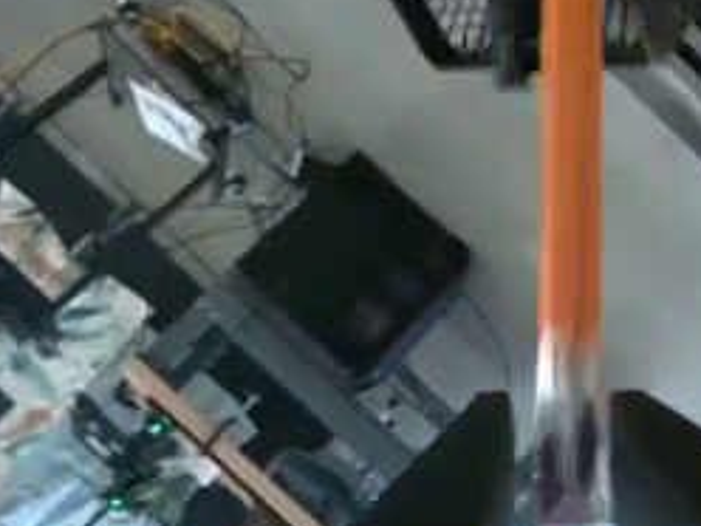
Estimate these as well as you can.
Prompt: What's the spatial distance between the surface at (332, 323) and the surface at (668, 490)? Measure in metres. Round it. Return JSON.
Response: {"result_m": 2.5}

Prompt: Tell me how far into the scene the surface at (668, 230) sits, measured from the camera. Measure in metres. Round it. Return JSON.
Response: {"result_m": 1.9}

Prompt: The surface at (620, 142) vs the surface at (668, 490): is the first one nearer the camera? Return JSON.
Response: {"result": false}

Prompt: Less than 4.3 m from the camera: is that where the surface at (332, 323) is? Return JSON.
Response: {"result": true}

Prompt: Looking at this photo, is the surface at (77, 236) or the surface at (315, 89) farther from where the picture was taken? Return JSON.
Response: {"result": "surface at (77, 236)"}

